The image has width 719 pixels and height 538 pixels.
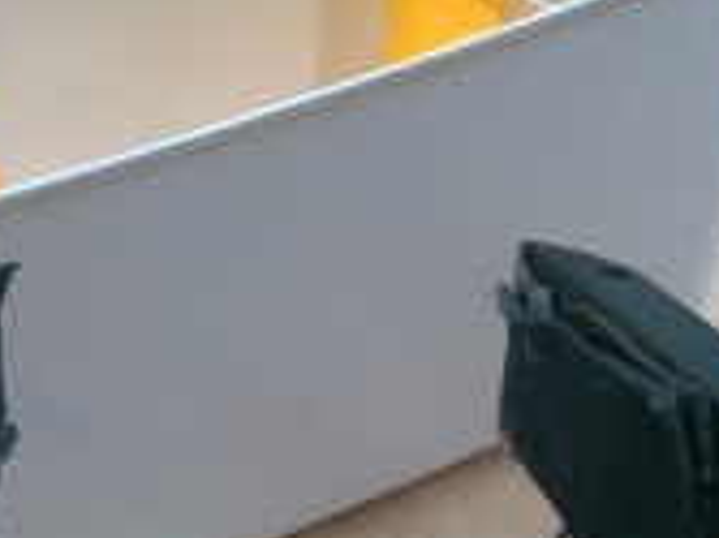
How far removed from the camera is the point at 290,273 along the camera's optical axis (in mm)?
215

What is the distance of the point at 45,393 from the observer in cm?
19.9

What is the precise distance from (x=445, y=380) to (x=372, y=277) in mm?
49

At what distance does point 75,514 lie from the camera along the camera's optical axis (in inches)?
8.82

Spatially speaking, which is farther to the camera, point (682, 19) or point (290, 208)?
point (682, 19)

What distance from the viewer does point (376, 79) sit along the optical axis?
199 millimetres

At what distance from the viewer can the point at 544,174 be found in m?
0.239

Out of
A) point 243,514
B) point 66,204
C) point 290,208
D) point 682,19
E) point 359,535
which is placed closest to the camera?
point 66,204

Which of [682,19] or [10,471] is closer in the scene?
[10,471]

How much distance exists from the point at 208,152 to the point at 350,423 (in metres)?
0.097

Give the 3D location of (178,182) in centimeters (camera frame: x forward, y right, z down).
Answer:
(18.8, -3.7, -1.8)

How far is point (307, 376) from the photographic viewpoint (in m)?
0.236

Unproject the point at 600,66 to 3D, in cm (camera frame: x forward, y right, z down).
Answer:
(22.7, 5.3, -4.6)

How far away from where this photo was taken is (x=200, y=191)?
191 millimetres

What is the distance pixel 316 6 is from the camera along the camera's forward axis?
1.212ft

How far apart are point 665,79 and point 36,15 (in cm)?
20.7

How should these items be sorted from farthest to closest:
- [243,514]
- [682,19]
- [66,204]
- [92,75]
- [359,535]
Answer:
[92,75] → [359,535] → [243,514] → [682,19] → [66,204]

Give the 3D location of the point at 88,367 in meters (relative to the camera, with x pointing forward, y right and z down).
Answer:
(0.201, -0.060, 0.022)

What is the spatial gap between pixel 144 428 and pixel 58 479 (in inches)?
0.95

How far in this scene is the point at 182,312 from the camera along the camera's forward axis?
205 mm

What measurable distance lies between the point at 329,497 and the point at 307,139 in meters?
0.114

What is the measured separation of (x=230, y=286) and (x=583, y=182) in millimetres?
95

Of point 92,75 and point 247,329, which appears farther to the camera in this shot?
point 92,75
